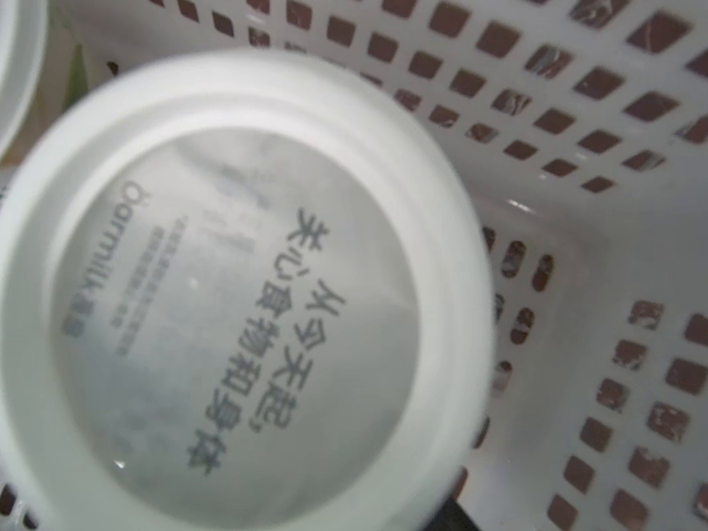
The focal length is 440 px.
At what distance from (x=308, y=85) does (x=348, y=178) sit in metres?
0.01

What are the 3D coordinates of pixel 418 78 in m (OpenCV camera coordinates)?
(0.015, -0.042, 0.109)

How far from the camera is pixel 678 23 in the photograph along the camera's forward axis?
0.08 m

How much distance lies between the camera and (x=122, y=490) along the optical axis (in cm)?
5.3

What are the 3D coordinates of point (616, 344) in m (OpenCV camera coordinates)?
(0.066, 0.019, 0.128)

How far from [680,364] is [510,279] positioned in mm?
41

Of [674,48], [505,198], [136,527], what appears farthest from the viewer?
[505,198]

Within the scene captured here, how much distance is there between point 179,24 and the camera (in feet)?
0.40

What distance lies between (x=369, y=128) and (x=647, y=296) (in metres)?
0.10

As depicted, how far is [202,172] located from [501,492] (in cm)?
12.4

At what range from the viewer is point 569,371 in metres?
0.13

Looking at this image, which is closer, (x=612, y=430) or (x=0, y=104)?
(x=0, y=104)

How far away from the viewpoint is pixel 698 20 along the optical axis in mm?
78

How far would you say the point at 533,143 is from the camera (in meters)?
0.12

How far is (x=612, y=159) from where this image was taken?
0.11 metres

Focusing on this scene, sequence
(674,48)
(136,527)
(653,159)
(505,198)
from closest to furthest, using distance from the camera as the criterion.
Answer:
1. (136,527)
2. (674,48)
3. (653,159)
4. (505,198)

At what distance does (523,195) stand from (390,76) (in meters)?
0.05

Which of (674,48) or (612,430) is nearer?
(674,48)

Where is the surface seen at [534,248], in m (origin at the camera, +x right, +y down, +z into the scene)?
(0.051, -0.005, 0.140)

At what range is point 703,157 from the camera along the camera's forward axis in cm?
10.3

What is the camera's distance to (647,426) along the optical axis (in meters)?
0.11

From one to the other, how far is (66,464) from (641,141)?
0.12 metres

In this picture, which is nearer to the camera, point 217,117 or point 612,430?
point 217,117
